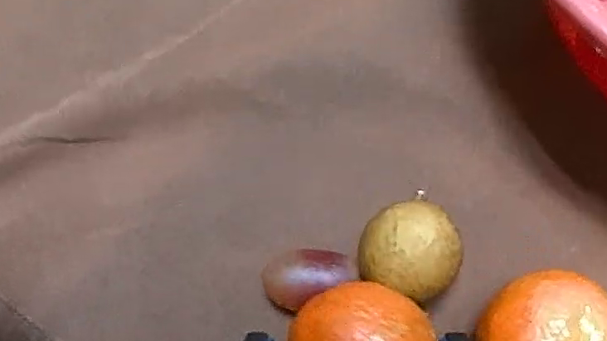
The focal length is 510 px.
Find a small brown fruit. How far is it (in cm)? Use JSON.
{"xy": [408, 250], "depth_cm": 12.3}
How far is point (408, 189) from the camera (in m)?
0.154
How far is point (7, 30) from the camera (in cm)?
20.0
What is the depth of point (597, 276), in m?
0.140
